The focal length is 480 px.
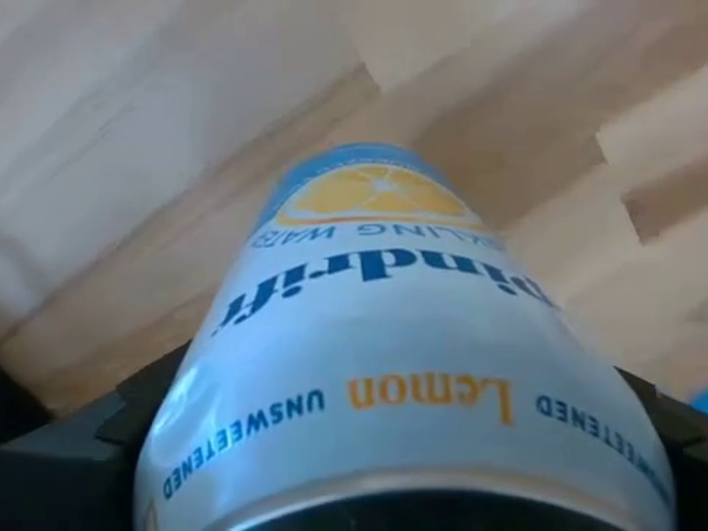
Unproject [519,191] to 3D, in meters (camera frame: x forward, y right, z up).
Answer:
(0.154, 0.052, 0.024)

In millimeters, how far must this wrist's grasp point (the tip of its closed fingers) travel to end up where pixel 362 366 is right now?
61

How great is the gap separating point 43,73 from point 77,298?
7.4 centimetres

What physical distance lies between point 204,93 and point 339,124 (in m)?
0.041

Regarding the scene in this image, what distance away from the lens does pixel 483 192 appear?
15.4 centimetres

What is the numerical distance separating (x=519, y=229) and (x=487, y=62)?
5.3 centimetres

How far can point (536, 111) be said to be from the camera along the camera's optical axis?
14.4 cm

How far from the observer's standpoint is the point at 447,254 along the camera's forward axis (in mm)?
64

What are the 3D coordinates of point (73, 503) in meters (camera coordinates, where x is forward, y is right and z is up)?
(0.045, -0.028, -0.024)

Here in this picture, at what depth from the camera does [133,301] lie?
0.164m

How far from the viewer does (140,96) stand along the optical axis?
5.41 inches

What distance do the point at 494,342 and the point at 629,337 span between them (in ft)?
0.500

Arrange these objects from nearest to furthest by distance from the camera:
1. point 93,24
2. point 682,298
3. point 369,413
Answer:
1. point 369,413
2. point 93,24
3. point 682,298

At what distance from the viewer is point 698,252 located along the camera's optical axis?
0.541 ft

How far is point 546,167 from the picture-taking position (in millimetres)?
151

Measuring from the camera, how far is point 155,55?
13.3 centimetres

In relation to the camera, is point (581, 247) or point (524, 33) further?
point (581, 247)

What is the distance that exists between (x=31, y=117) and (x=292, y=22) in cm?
8.3

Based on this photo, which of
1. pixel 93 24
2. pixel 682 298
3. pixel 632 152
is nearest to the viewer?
pixel 93 24

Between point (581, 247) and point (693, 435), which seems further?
point (581, 247)

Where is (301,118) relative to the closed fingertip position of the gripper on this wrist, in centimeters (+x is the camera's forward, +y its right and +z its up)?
(3.2, -2.1, 6.4)

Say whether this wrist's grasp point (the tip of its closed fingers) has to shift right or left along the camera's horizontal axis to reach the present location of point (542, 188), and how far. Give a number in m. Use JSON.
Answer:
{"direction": "right", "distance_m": 0.054}

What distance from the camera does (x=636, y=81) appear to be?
0.142 meters

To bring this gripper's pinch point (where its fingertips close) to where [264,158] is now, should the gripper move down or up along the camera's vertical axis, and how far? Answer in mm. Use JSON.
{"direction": "up", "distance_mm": 53}

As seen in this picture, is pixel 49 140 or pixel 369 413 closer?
pixel 369 413

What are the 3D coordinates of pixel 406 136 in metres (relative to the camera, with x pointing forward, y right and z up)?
(0.145, 0.016, 0.039)

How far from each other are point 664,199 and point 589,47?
56mm
